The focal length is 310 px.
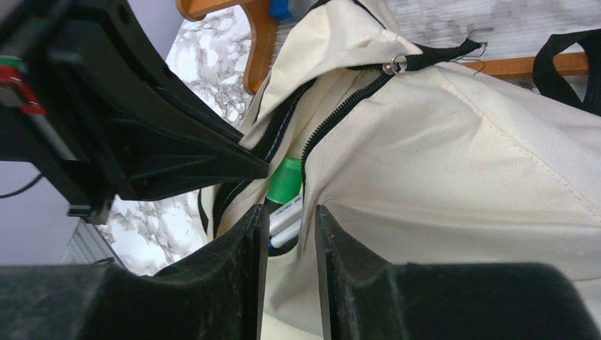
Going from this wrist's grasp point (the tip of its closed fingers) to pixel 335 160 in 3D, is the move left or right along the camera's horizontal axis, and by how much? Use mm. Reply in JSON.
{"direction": "right", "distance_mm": 24}

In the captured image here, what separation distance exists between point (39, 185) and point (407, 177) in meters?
0.79

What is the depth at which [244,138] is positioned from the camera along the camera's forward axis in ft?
0.59

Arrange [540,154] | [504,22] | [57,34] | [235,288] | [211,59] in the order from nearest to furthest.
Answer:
[235,288], [57,34], [540,154], [504,22], [211,59]

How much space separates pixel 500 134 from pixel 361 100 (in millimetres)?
79

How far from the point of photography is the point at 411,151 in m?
0.18

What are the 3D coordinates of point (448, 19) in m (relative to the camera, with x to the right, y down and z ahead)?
(0.172, -0.181, 0.360)

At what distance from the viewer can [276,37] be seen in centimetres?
50.0

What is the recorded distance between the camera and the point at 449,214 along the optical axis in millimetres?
176

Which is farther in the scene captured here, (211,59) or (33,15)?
(211,59)

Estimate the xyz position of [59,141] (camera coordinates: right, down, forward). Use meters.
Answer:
(-0.098, -0.012, 0.122)

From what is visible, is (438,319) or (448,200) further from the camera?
(448,200)

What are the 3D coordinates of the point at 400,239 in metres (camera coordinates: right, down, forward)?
(0.061, 0.042, 0.191)

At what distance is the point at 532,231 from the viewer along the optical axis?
0.539ft

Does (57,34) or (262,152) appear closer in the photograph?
(57,34)

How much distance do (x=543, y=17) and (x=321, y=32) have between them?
0.26 meters

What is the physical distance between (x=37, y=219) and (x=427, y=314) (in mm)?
886

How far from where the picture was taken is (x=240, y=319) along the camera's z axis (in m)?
0.09

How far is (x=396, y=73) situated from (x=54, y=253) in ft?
2.91

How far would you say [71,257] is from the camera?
28.45 inches

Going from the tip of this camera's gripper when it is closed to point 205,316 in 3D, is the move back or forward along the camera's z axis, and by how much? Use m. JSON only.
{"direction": "back", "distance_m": 0.091}

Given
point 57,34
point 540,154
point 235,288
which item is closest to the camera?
point 235,288

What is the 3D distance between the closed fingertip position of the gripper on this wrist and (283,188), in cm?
5.4

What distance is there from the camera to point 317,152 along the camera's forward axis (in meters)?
0.17

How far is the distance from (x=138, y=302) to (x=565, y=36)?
13.17 inches

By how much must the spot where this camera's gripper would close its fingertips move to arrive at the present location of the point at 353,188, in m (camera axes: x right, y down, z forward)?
(0.035, -0.009, 0.034)

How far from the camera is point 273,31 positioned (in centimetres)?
49.5
